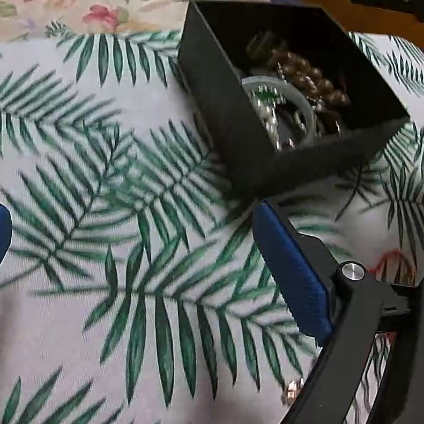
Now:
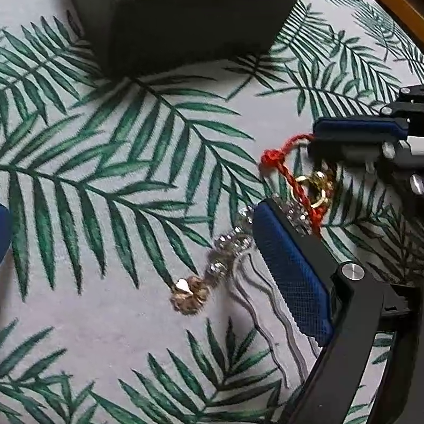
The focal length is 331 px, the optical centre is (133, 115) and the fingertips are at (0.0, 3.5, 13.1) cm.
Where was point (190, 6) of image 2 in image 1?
[330, 150]
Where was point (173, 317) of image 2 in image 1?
[280, 410]
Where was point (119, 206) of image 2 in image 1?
[250, 326]
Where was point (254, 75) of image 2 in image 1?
[357, 190]
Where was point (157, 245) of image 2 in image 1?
[276, 356]
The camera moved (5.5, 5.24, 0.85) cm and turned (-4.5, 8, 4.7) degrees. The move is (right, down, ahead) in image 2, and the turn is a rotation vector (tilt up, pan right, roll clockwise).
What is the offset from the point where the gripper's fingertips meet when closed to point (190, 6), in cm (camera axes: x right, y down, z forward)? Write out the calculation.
In image 1: (330, 150)
Lens distortion: too large to triangulate
Depth by eye ≈ 15.9 cm
Right of the camera ≈ 2.9 cm
Down from the camera ≈ -5.5 cm
From the fingertips = (right, down, depth) − fingertips = (2.9, -5.5, 15.9) − (0.0, 3.5, 13.1) = (2.9, -9.0, 2.8) cm
If I closed now, would that point be between the fingertips? no
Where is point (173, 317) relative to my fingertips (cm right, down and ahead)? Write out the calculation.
In image 1: (280, 410)
Lens distortion: too large to triangulate
Depth by eye ≈ 11.8 cm
Right of the camera ≈ 1.7 cm
Down from the camera ≈ 8.4 cm
From the fingertips = (right, down, depth) − fingertips = (1.7, 8.4, 11.8) − (0.0, 3.5, 13.1) = (1.7, 4.9, -1.3) cm
If I closed now, would that point be between the fingertips? no
